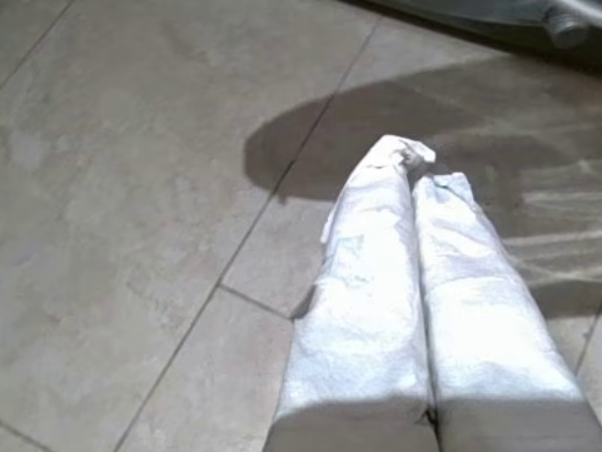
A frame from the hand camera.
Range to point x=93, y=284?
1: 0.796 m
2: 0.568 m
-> 1: 0.796 m
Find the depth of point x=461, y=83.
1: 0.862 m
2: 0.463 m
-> 1: 0.862 m
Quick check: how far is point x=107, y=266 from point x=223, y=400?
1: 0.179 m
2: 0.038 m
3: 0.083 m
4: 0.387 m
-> 1: 0.179 m
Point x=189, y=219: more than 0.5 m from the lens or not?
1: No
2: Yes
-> 2: Yes
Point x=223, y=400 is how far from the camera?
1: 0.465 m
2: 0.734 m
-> 2: 0.734 m
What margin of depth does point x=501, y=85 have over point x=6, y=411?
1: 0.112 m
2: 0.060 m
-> 1: 0.112 m
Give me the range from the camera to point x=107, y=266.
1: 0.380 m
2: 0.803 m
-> 2: 0.803 m
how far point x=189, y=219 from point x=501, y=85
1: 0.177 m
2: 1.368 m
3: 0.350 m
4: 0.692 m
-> 3: 0.350 m
